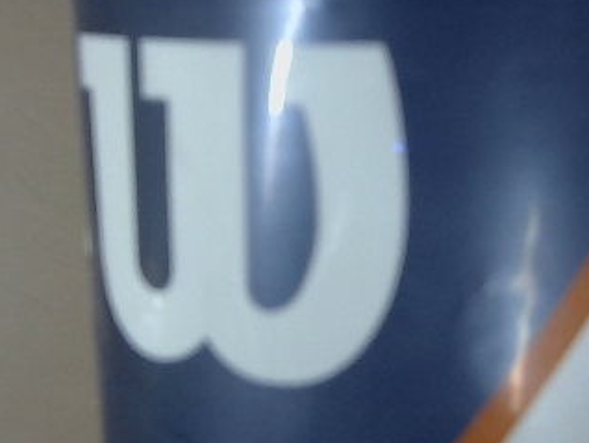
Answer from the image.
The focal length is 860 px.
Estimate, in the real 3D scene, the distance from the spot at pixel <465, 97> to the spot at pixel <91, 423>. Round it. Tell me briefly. approx 0.19 m
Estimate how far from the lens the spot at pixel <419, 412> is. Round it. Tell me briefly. Looks like 0.08 m.
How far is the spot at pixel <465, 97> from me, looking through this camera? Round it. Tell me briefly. Somewhere near 0.07 m.
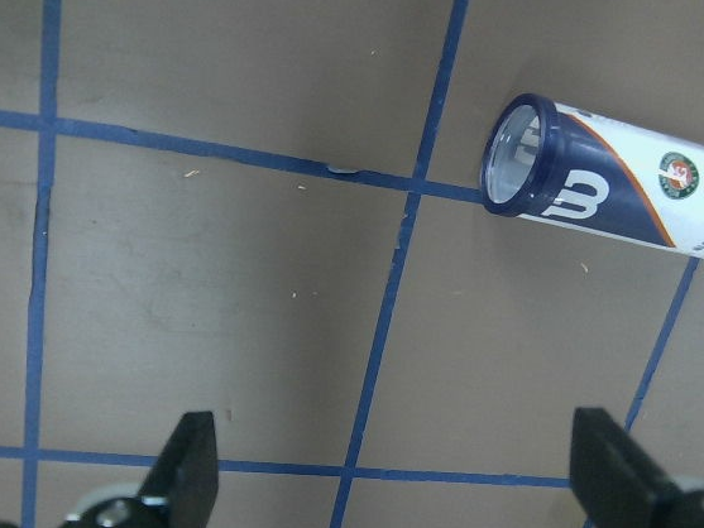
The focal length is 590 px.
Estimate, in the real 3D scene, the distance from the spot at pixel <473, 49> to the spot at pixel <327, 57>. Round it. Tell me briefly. approx 0.10 m
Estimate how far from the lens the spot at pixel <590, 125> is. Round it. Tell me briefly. Looks like 0.36 m.
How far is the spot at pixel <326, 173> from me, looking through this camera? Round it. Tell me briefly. Somewhere near 0.40 m.
